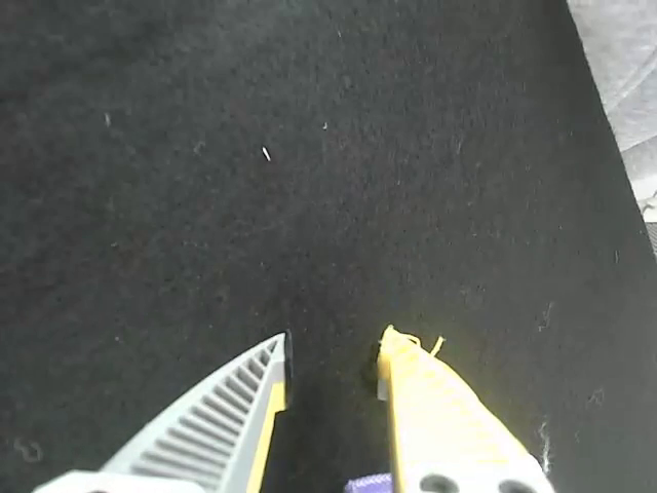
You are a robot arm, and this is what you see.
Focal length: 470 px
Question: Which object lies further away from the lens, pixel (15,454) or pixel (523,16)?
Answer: Pixel (523,16).

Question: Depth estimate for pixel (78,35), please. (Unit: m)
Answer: 0.119 m.

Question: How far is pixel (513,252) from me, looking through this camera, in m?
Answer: 0.223 m.

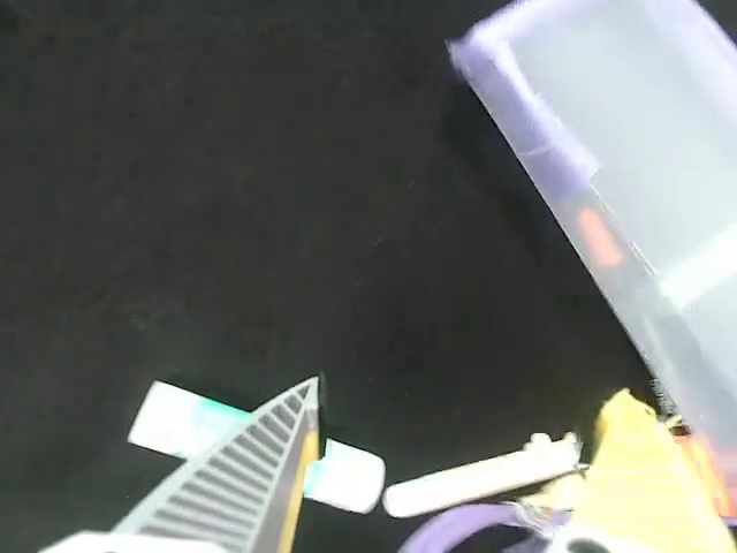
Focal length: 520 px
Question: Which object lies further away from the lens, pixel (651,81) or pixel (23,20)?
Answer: Pixel (651,81).

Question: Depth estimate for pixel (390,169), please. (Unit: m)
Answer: 0.198 m.

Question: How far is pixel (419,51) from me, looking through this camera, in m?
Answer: 0.201 m.

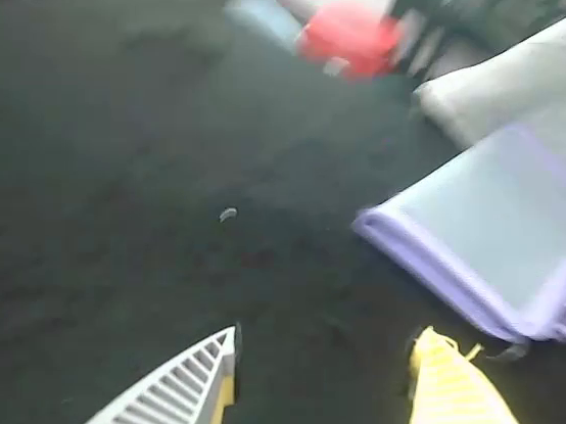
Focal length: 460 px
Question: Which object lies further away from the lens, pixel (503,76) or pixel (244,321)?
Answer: Pixel (503,76).

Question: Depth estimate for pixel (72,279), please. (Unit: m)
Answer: 0.229 m.

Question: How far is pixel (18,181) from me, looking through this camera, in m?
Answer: 0.254 m.

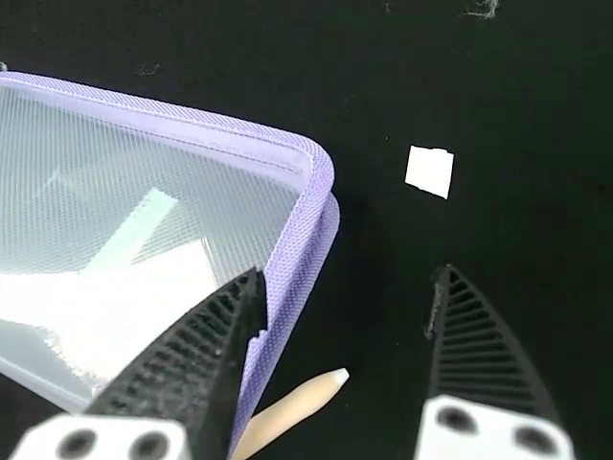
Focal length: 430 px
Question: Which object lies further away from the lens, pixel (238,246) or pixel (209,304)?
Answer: Pixel (238,246).

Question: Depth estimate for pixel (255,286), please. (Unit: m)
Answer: 0.121 m.

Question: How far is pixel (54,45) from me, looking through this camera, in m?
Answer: 0.258 m.

